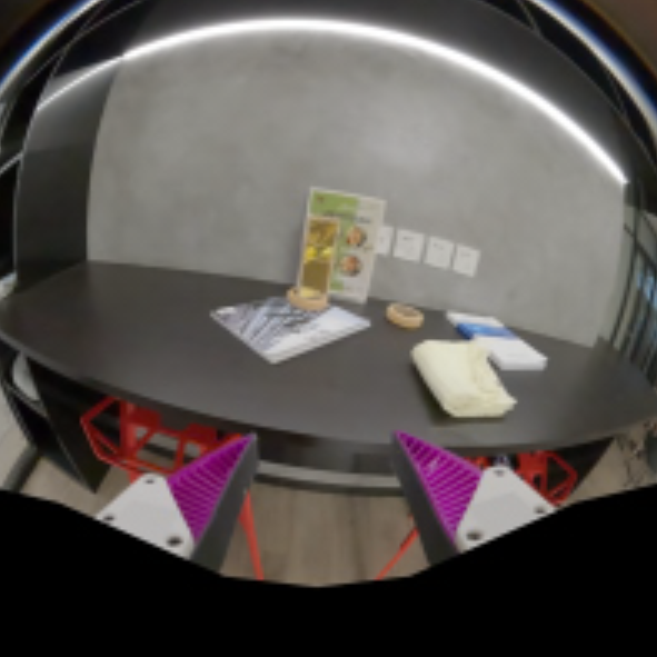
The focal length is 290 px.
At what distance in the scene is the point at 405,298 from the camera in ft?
3.015

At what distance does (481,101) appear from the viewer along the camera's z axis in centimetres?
63.1

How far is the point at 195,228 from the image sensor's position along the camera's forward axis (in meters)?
0.833

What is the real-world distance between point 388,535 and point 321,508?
36.7 cm

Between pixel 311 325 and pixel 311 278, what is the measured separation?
0.130 meters

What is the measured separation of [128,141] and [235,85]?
439 millimetres

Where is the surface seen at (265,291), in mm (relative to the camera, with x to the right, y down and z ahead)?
(-181, -105, 820)

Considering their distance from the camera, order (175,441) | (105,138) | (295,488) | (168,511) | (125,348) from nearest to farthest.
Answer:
(168,511) < (125,348) < (105,138) < (175,441) < (295,488)

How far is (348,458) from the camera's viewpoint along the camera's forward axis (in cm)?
125.8

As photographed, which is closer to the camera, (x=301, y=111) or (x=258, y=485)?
(x=301, y=111)

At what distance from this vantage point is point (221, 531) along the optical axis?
3.19 inches

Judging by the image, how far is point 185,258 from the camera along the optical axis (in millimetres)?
873

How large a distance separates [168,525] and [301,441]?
32.2cm

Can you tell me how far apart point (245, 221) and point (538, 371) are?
961 mm

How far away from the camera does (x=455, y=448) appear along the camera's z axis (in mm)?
377

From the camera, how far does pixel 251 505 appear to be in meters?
1.190

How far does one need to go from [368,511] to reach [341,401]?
1.183m

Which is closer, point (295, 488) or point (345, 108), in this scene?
point (345, 108)

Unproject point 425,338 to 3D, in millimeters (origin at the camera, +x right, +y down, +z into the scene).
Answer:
(244, 26, 708)

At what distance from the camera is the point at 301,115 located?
0.691m

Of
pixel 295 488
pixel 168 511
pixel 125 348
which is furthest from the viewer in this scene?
pixel 295 488

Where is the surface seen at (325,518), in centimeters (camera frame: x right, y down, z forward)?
(-0.7, 92.4, 119.9)

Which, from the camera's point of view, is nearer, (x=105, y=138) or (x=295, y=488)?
(x=105, y=138)
